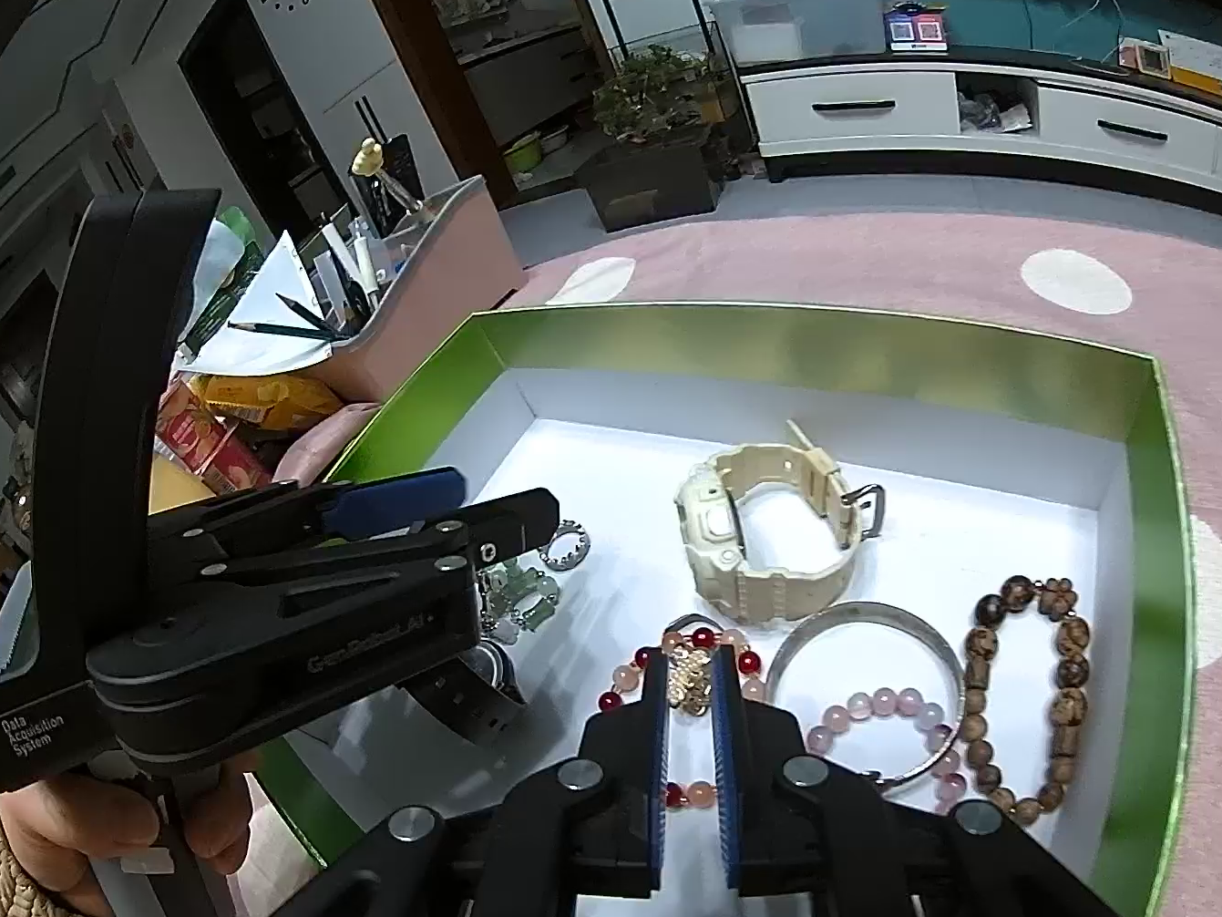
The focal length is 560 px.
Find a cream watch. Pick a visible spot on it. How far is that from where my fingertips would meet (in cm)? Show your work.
Where the fingertips would meet: pixel (698, 675), depth ≈ 12.9 cm
Cream watch: pixel (744, 592), depth ≈ 16.7 cm
Ahead = object depth - fingertip depth = 16.7 - 12.9 = 3.8 cm
Right of the fingertips ≈ 1.4 cm
Down from the fingertips ≈ -1.5 cm
Distance = √(ahead² + right² + down²) = √(3.8² + 1.4² + (-1.5)²) = 4.3 cm
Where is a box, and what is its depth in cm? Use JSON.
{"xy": [1022, 453], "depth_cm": 16.7}
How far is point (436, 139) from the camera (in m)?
1.871
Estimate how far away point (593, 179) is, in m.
1.449
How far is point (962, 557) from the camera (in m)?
0.177
